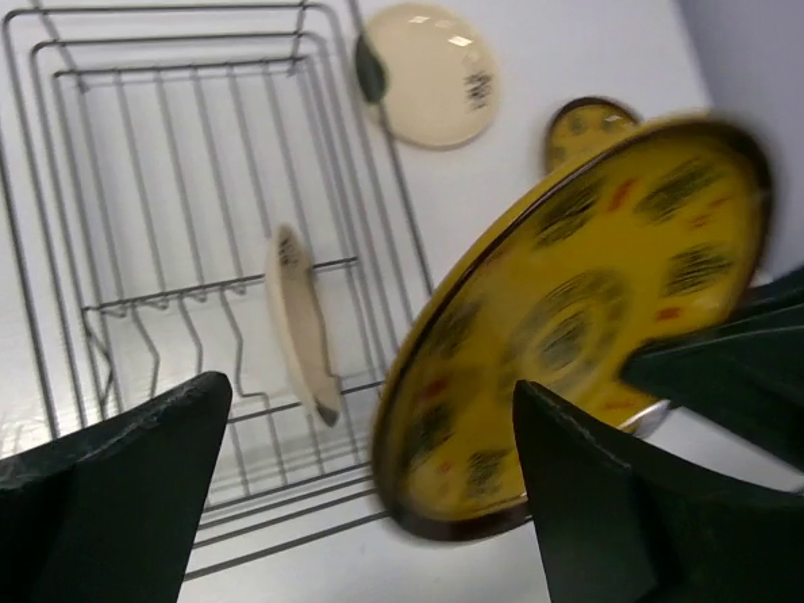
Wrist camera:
Q1. Is the closest approach of the TCP's axis to the racked orange plate near (630,249) within 50 millimetres?
[A] Yes [B] No
A1. B

Q2. Left or right: which way must the jaws travel to line up with the rack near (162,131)?
[A] left [B] right
A2. A

Q3. How far forward until the jaws are level with the rack?
[A] 173 millimetres [B] 332 millimetres [C] 1221 millimetres [D] 636 millimetres
A3. B

Q4. The racked orange plate near (630,249) — how far ahead of the fingertips along the approach axis?
[A] 28 millimetres [B] 17 millimetres [C] 47 millimetres [D] 78 millimetres
A4. C

